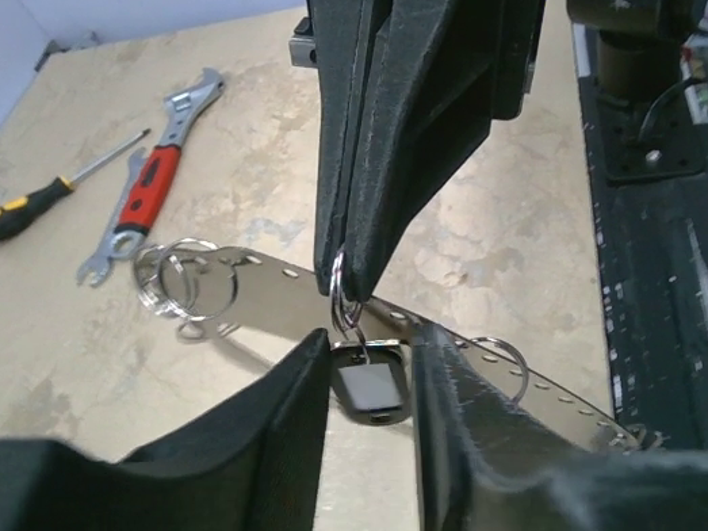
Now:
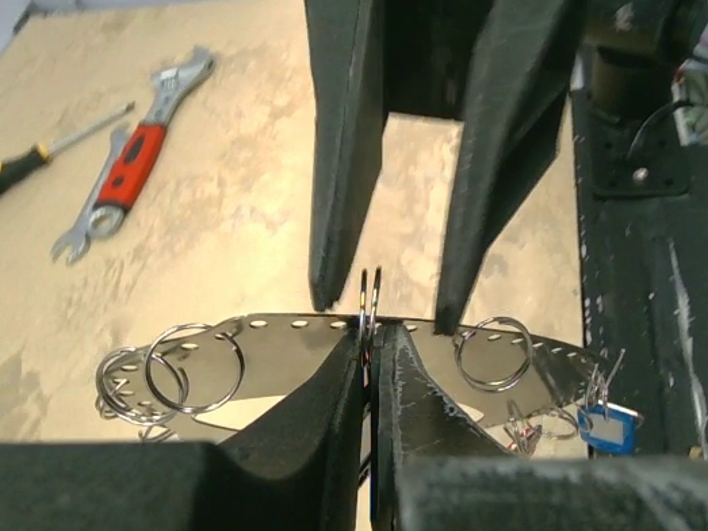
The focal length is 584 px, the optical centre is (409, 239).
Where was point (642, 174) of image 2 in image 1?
[655, 156]
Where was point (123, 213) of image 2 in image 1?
[143, 234]
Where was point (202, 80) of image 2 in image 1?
[213, 100]
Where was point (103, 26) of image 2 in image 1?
[118, 57]
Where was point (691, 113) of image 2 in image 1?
[706, 92]
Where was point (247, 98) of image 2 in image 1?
[256, 113]
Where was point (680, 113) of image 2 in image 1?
[692, 91]
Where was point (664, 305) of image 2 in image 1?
[686, 288]
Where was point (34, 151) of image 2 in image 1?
[57, 181]
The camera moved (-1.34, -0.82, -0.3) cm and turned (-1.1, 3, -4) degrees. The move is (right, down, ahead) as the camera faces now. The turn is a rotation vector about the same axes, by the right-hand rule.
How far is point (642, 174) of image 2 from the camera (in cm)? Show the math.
Same point in image 1: (655, 156)
Lens distortion: small
With the camera's turn undone = (655, 156) rotated by (1.1, -3, 4) degrees = (626, 162)
Disparity in x = 626 - 642 = -16 px
Pixels from centre = 626 - 409 = 217 px
Depth = (focal length * move right - pixels from centre * move ahead) / disparity = (584 * (-1.34) - 217 * (-0.3)) / (-16) = (-782.56 - (-65.1)) / (-16) = -717.46 / (-16) = 44.8 cm
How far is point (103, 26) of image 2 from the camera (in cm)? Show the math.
Same point in image 1: (118, 57)
Lens distortion: small
With the camera's turn undone = (118, 57) rotated by (1.1, -3, 4) degrees = (91, 18)
Disparity in x = 91 - 103 = -12 px
Pixels from centre = 91 - 409 = -318 px
Depth = (focal length * move right - pixels from centre * move ahead) / disparity = (584 * (-1.34) - (-318) * (-0.3)) / (-12) = (-782.56 - 95.4) / (-12) = -877.96 / (-12) = 73.2 cm
